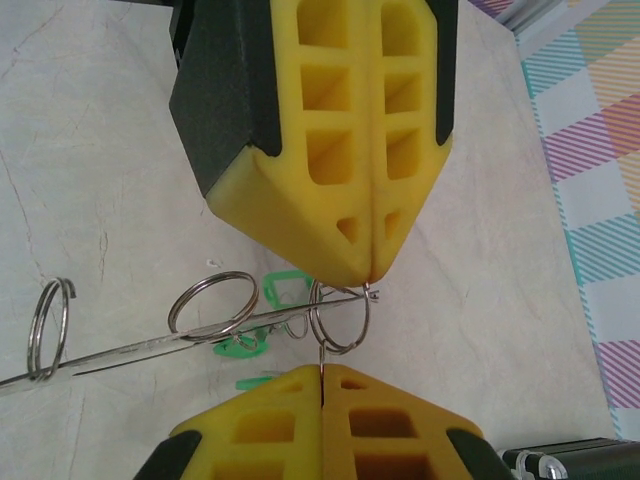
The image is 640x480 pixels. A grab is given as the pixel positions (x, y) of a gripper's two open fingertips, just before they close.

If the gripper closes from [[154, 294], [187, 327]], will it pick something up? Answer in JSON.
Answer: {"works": false, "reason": "slips"}

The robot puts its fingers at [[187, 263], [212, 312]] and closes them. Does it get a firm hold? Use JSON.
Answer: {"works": true}

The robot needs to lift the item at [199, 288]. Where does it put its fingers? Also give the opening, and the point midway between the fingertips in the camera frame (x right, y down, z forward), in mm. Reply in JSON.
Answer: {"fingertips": [[186, 271], [209, 305]], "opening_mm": 29, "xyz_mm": [-82, 33, 273]}

